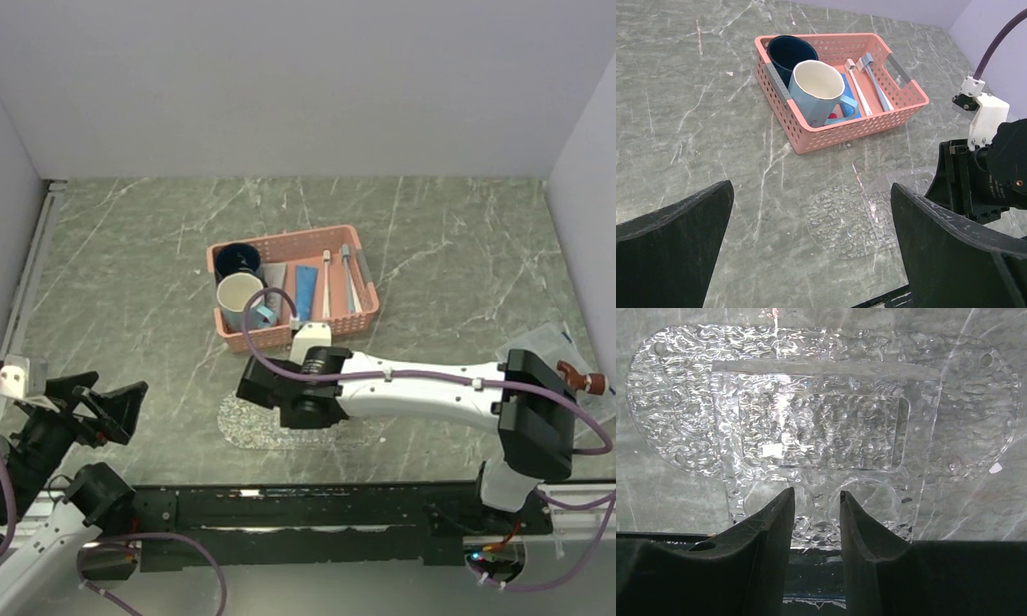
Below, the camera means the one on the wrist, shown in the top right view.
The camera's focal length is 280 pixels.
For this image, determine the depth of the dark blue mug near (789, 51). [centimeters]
50.9
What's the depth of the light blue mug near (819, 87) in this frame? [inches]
17.9
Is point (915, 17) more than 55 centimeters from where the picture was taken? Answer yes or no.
yes
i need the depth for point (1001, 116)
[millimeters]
314
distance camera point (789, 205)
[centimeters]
42.0
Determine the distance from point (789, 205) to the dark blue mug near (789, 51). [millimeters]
281
